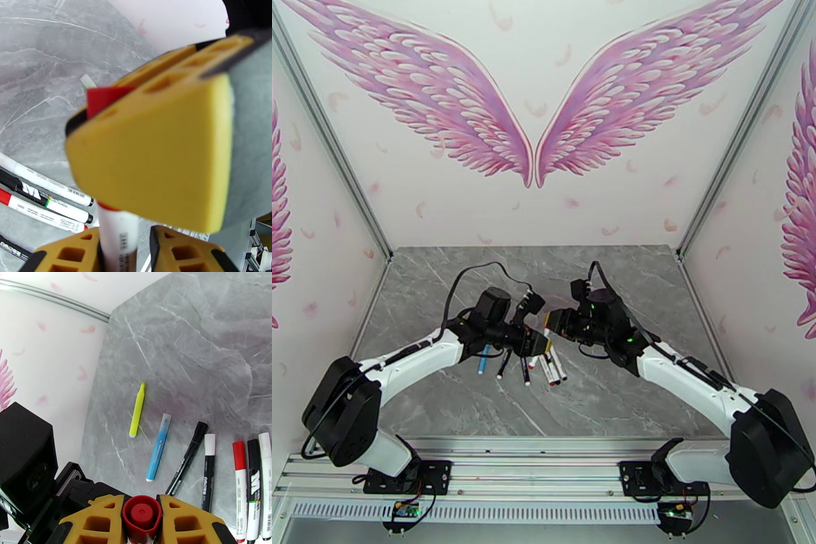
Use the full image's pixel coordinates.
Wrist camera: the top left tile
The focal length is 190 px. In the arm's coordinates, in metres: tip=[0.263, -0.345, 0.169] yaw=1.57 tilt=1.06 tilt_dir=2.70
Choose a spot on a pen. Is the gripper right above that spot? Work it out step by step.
Pen: at (118, 235)
Spot straight below the gripper: (134, 232)
Gap right in the picture: about -0.022 m
Gap up in the picture: about 0.000 m
Picture right, in the arm's axes = (cos(yaw), sin(yaw)) = (cos(1.57), sin(1.57)) = (0.001, 1.000)
Picture up, in the arm's axes = (-sin(yaw), cos(yaw)) = (-1.000, 0.001)
Move = gap right * picture right + gap up * picture up = -0.022 * (0.001, 1.000) + 0.000 * (-1.000, 0.001) = (0.000, -0.022) m
Goal = tip + move = (0.263, -0.345) + (0.000, -0.022) = (0.263, -0.367) m
Distance to move = sqrt(0.000^2 + (-0.022)^2) = 0.022 m
Lined up (within 0.02 m)? 0.022 >= 0.02, so no
